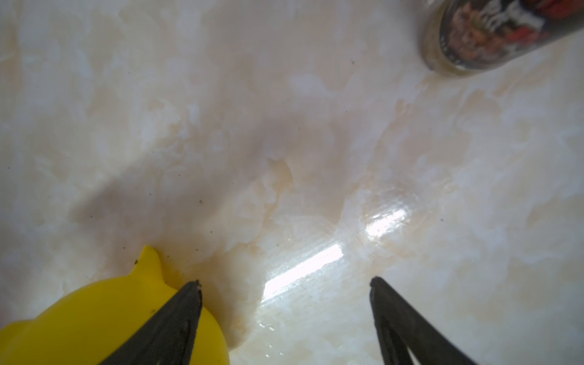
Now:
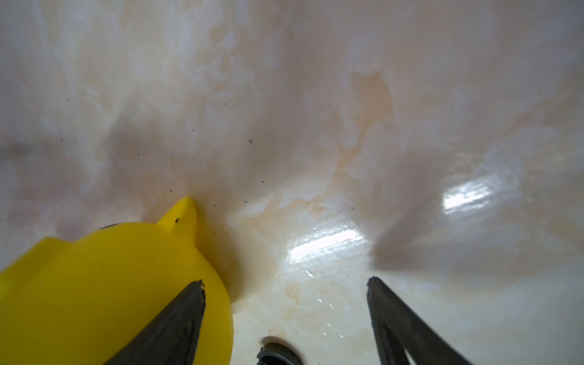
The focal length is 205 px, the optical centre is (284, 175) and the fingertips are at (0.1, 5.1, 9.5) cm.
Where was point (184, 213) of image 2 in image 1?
[143, 256]
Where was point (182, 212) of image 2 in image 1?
[142, 256]
